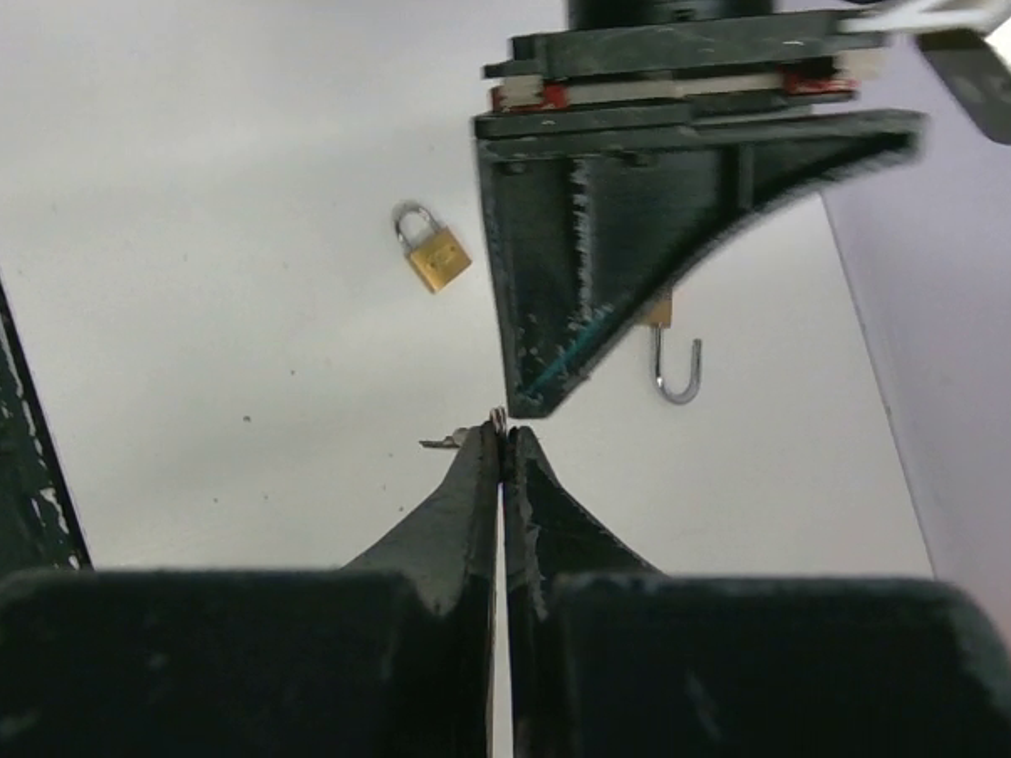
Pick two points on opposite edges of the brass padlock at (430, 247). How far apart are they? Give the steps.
Physical size ≈ 6.2 cm
Opposite edges: (399, 204), (453, 279)
Size in the image = √((453 - 399)² + (279 - 204)²) = 92 px
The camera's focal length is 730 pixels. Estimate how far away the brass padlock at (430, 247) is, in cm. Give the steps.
Depth = focal length × physical size / size in the image = 730 × 6.2 / 92 = 49.2 cm
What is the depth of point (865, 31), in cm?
16.4
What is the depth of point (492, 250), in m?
0.186
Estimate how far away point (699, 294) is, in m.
0.627
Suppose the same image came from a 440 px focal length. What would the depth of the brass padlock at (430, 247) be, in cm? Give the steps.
Depth = focal length × physical size / size in the image = 440 × 6.2 / 92 = 29.7 cm
